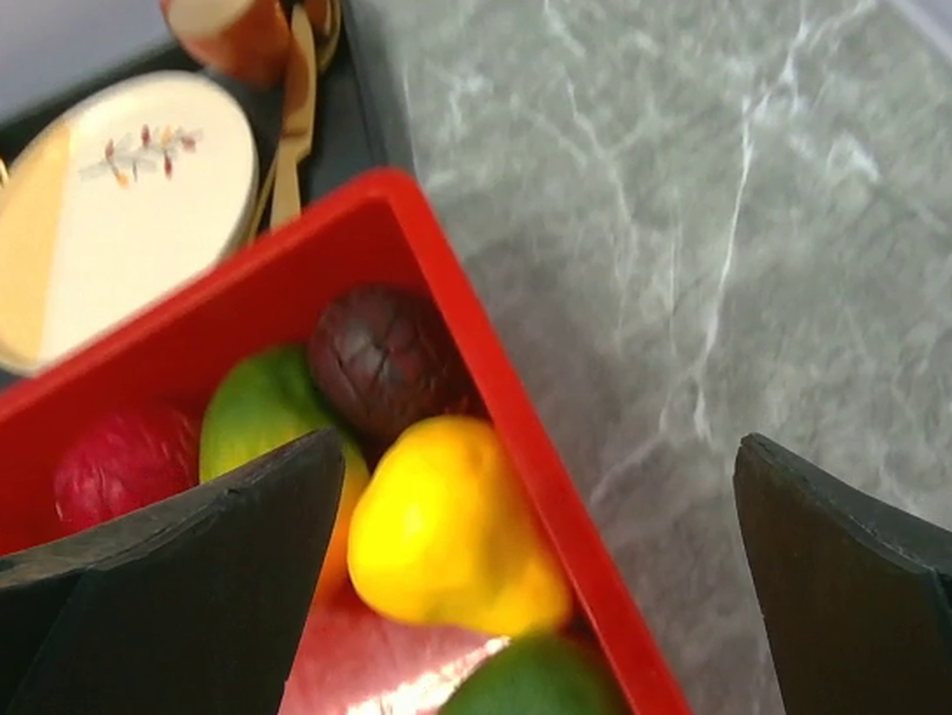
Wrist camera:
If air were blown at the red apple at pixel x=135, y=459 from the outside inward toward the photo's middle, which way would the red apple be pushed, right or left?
right
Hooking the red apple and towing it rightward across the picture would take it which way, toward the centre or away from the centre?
toward the centre
